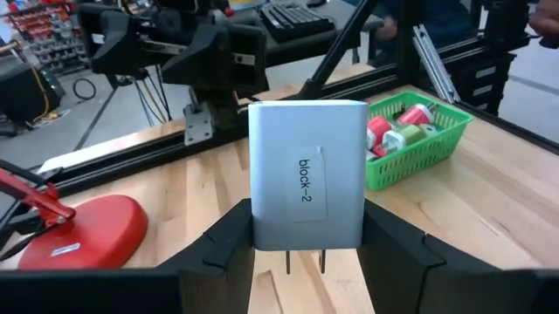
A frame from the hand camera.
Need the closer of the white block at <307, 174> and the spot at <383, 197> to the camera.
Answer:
white block at <307, 174>
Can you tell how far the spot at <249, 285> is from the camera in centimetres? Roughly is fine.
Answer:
9
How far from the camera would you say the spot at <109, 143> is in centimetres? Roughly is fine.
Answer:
60
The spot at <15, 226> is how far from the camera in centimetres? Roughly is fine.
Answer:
36
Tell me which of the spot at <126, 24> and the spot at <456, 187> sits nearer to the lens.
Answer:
spot at <126, 24>
